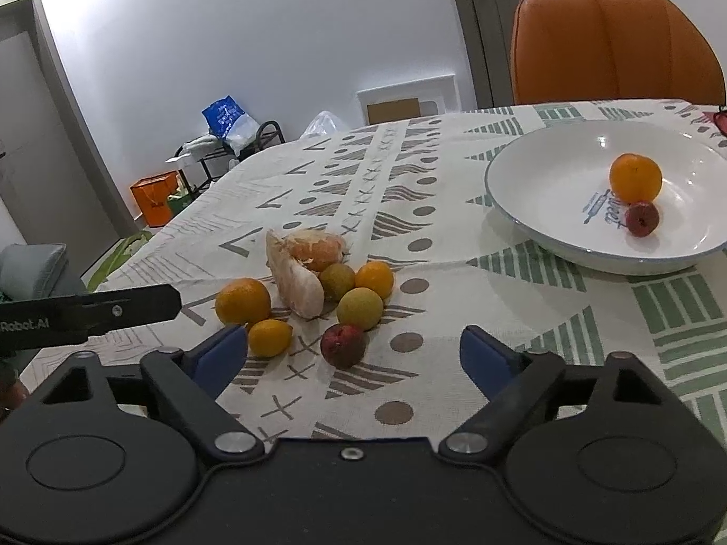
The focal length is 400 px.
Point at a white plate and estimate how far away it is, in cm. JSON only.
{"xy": [543, 198], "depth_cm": 28.4}
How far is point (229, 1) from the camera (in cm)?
166.8
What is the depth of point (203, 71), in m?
1.94
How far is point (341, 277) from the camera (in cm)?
25.8
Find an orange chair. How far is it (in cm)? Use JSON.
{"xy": [612, 45], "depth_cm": 59.2}
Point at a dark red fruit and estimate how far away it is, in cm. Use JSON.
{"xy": [342, 344], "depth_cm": 20.9}
